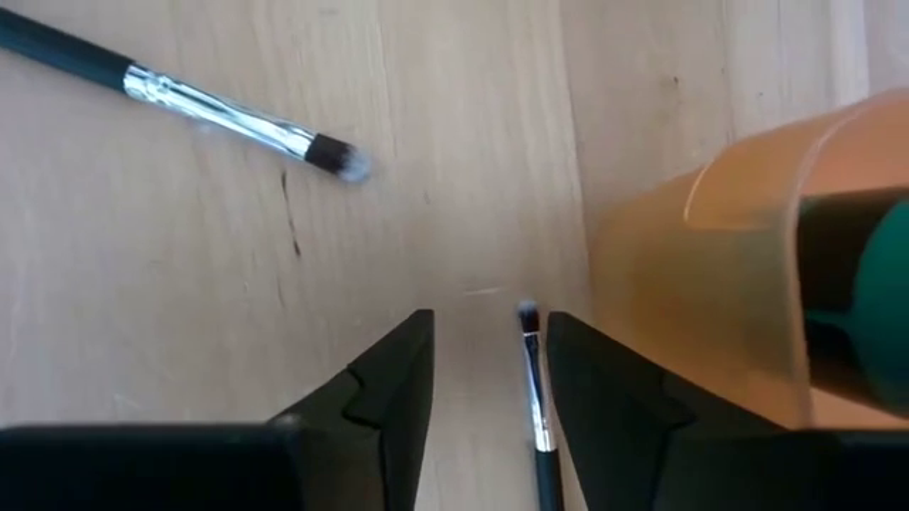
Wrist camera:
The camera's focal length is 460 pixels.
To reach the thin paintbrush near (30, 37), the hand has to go left.
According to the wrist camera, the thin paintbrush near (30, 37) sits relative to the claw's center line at 2.5 in up.
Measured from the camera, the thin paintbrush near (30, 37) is 3.3 in away.
